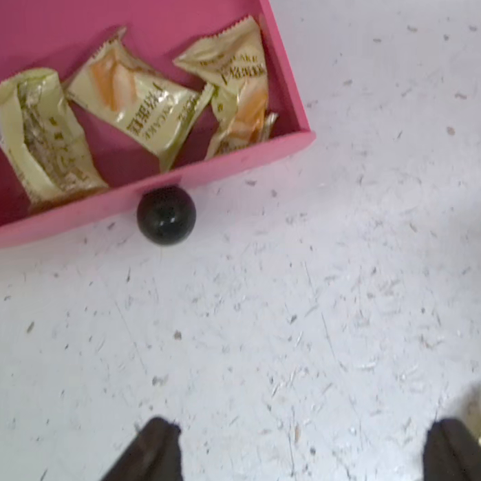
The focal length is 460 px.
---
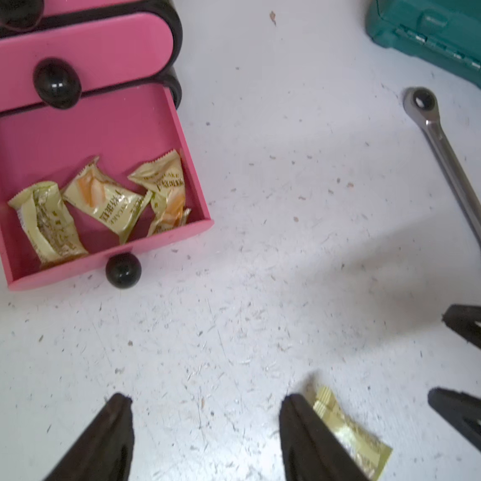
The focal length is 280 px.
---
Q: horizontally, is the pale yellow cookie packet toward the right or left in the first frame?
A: left
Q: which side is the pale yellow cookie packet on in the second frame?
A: left
